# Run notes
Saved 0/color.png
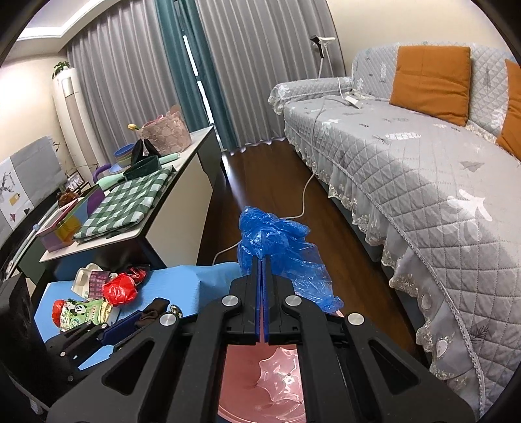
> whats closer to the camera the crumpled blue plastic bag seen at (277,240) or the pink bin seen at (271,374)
crumpled blue plastic bag
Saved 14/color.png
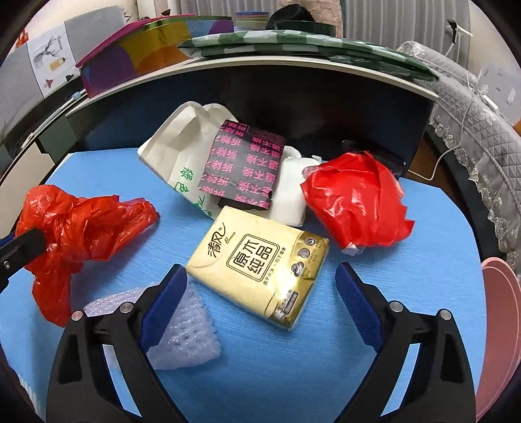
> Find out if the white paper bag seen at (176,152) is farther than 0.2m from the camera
no
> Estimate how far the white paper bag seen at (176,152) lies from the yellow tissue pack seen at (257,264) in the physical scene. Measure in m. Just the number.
0.103
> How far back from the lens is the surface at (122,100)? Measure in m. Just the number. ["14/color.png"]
0.186
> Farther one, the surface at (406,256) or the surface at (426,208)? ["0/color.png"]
surface at (406,256)
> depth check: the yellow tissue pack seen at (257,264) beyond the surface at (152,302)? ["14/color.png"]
yes
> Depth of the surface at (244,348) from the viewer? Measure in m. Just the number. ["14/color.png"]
0.098
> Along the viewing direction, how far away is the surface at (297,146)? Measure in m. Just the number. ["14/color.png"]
0.189
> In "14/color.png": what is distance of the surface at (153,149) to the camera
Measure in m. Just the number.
0.123
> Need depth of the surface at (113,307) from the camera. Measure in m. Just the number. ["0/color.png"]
0.282
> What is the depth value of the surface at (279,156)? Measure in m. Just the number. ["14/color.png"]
0.149
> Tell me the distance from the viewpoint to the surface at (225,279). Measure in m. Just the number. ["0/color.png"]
0.412
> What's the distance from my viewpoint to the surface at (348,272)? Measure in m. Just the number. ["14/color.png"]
0.098
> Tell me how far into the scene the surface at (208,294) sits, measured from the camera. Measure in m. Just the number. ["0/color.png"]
0.340
